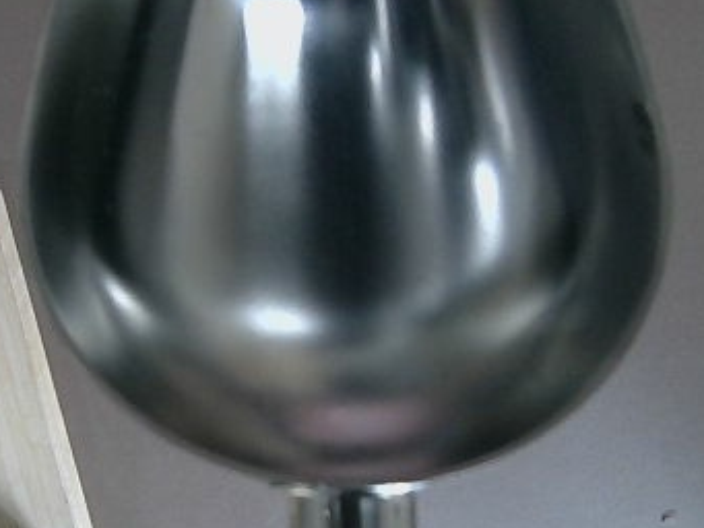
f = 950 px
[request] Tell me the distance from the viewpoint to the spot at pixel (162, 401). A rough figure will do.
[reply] 9 cm.
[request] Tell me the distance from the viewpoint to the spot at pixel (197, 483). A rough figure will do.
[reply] 42 cm.
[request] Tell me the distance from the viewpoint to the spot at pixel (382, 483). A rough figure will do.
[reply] 9 cm.
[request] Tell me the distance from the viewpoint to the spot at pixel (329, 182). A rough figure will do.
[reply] 8 cm.
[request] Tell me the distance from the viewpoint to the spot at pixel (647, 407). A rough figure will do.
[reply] 43 cm.
